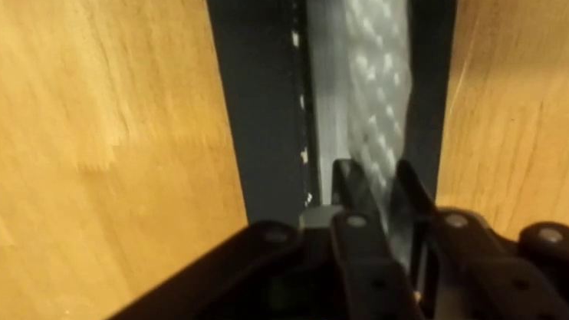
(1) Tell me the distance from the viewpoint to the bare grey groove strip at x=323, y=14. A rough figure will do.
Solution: 6 inches
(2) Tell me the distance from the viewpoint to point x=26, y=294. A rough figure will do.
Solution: 14 inches
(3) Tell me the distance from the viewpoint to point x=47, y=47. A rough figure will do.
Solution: 9 inches
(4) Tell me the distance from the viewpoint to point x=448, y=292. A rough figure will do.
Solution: 5 inches
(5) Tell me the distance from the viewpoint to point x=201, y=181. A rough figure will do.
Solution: 11 inches
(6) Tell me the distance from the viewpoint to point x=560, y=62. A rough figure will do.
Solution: 9 inches
